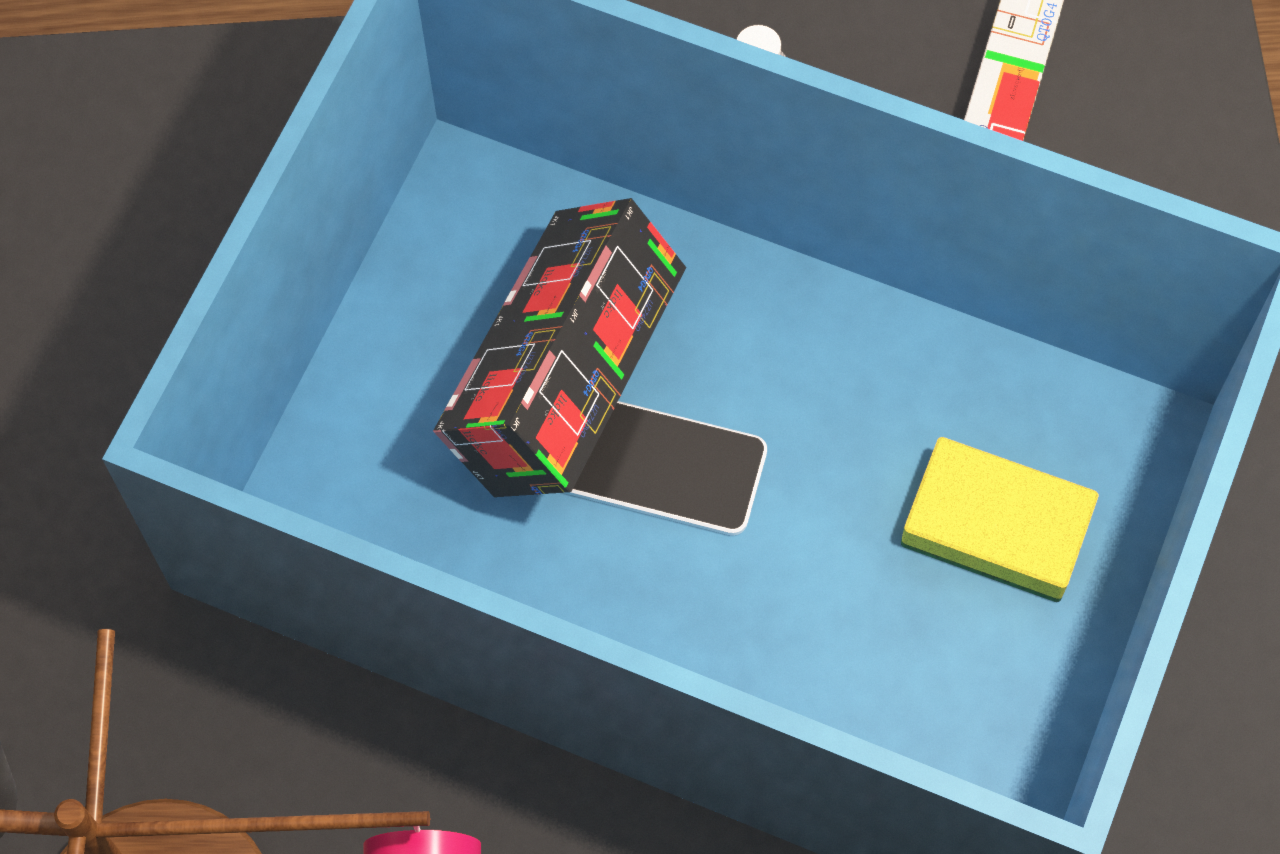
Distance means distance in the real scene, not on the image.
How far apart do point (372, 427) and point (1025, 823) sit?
552mm

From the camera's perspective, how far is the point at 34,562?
5.370ft

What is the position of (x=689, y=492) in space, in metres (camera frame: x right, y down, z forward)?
(0.033, 0.043, 1.641)

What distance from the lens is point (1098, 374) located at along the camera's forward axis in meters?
1.682

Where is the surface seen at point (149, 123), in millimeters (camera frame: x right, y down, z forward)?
(-348, -215, 1769)

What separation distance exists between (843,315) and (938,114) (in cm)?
22.3

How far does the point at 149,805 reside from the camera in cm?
155.7

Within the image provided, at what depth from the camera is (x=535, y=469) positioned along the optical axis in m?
1.563

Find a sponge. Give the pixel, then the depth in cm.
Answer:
(999, 519), 160.7 cm

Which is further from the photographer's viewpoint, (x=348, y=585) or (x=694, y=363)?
(x=694, y=363)

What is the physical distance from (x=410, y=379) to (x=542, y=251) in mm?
128

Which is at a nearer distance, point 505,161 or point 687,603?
point 687,603

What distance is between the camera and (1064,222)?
154.3 centimetres

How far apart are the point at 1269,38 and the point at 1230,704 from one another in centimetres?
143.2

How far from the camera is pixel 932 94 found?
5.818ft

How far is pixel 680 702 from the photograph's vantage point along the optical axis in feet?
4.553

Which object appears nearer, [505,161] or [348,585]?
[348,585]

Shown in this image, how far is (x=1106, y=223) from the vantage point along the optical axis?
5.000 ft
